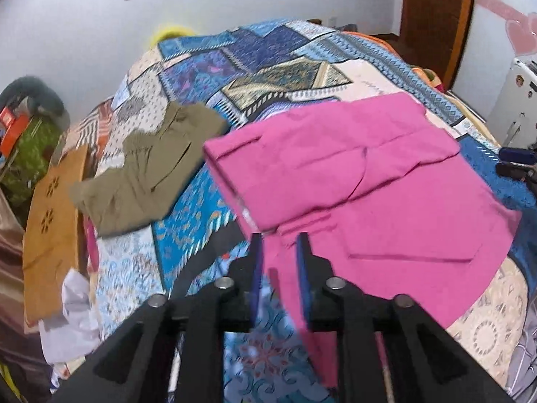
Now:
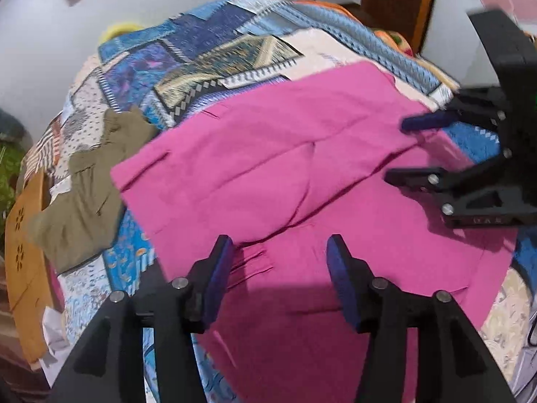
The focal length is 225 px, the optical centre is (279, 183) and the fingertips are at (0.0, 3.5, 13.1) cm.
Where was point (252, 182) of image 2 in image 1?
[323, 167]
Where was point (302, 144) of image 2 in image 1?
[358, 147]
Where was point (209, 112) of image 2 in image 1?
[289, 114]
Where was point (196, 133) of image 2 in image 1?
[281, 127]
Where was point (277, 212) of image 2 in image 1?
[340, 190]
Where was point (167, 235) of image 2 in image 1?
[257, 195]
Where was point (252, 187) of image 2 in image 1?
[323, 171]
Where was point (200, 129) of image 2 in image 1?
[284, 126]
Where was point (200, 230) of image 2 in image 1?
[286, 193]
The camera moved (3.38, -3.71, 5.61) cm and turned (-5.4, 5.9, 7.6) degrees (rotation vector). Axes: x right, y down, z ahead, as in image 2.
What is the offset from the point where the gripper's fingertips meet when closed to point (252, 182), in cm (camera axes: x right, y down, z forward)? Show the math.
In image 1: (323, 167)
Lens distortion: small
Corrected for the turn = (323, 167) rotated by (5.4, -5.9, -7.6) degrees = (296, 142)
Disparity in x = 296 - 252 = 44 px
Pixels from centre = 296 - 279 = 17 px
Depth = (focal length × move right - pixels from centre × move ahead) / disparity = (225 × 3.38 - 17 × 5.61) / 44 = (760.5 - 95.37) / 44 = 665.13 / 44 = 15.1 cm
Right of the camera = (x - centre x) × depth / focal length = (252 - 279) × 15.1 / 225 = -1.8 cm
Down from the camera = (y - centre y) × depth / focal length = (182 - 183) × 15.1 / 225 = -0.1 cm
Offset = (right, down, depth) - fingertips = (-1.8, -0.1, 15.1) - (0.0, 3.5, 13.1) = (-1.8, -3.6, 2.0) cm
Is that point where the fingertips would close? no
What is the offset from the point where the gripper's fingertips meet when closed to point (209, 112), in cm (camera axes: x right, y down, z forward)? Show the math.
In image 1: (289, 114)
Lens distortion: too large to triangulate
Estimated depth ≈ 17.6 cm
Right of the camera ≈ -5.9 cm
Down from the camera ≈ -6.0 cm
Offset = (right, down, depth) - fingertips = (-5.9, -6.0, 17.6) - (0.0, 3.5, 13.1) = (-5.9, -9.5, 4.5) cm
Is that point where the fingertips would close? no
